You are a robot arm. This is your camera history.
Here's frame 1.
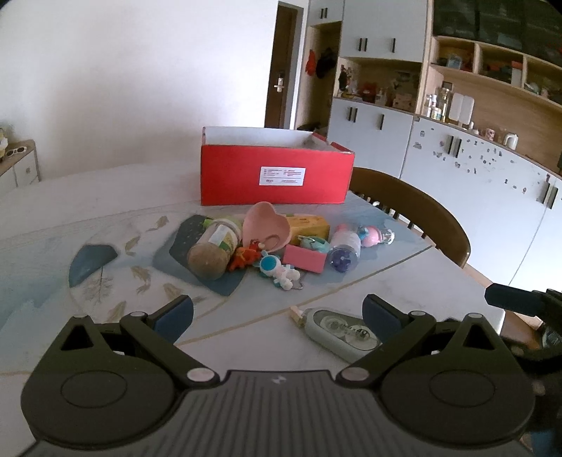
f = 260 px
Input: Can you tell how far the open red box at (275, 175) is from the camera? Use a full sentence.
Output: The open red box at (275, 175) lies at roughly 17 inches from the camera.
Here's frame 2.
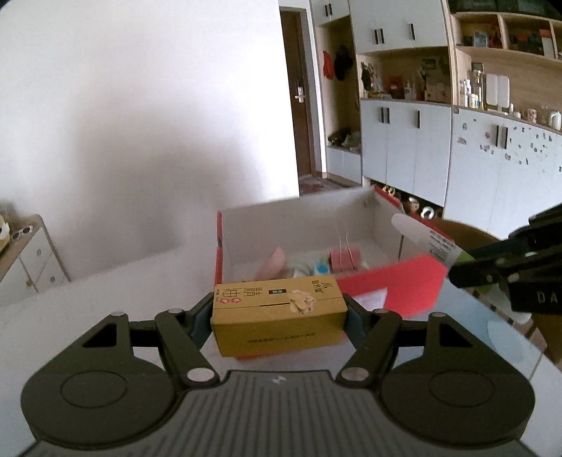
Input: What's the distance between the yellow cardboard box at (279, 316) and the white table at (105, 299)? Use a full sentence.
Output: Going straight from the yellow cardboard box at (279, 316) to the white table at (105, 299) covers 17 inches.
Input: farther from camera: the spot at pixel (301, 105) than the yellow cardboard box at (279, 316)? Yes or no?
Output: yes
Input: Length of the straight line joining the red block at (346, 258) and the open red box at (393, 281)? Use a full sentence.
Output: The direct distance between the red block at (346, 258) and the open red box at (393, 281) works out to 6 inches.
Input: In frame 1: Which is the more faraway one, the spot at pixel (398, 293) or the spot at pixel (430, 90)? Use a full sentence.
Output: Depth comparison of the spot at pixel (398, 293) and the spot at pixel (430, 90): the farther is the spot at pixel (430, 90).
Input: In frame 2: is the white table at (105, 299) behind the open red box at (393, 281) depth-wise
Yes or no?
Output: yes
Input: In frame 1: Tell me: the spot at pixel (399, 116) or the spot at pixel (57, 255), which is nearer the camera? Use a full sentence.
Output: Weighing the spot at pixel (399, 116) against the spot at pixel (57, 255) for camera distance, the nearer is the spot at pixel (57, 255).
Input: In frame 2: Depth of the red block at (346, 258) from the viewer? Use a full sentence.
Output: Looking through the camera, the red block at (346, 258) is about 16 inches away.
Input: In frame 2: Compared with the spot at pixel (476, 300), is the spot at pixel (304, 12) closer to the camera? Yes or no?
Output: no
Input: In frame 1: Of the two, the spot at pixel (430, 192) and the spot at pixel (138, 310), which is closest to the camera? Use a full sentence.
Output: Between the spot at pixel (138, 310) and the spot at pixel (430, 192), the nearer to the camera turns out to be the spot at pixel (138, 310).
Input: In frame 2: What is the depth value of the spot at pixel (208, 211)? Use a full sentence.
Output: Relative to the camera, the spot at pixel (208, 211) sits at a depth of 46 inches.
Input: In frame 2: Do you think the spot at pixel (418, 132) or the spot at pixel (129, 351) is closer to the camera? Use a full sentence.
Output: The nearer to the camera, of the spot at pixel (418, 132) and the spot at pixel (129, 351), is the spot at pixel (129, 351).
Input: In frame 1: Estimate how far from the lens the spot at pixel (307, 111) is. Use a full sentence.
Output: The distance from the camera to the spot at pixel (307, 111) is 115 inches.
